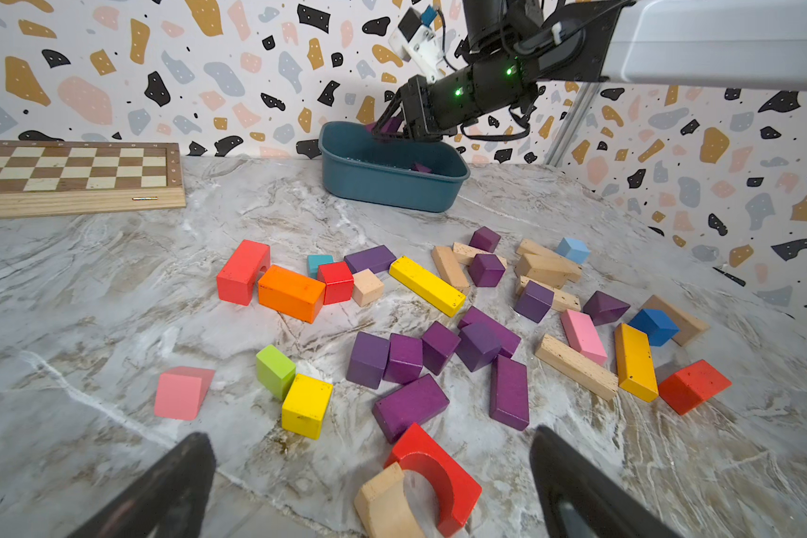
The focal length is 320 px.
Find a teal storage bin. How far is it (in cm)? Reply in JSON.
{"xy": [385, 155], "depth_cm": 55.6}
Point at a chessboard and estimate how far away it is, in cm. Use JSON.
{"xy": [1, 182], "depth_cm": 31.9}
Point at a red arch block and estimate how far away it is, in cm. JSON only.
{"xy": [416, 452], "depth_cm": 21.2}
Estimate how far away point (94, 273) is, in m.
0.29
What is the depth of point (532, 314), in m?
0.37
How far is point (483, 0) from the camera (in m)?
0.33
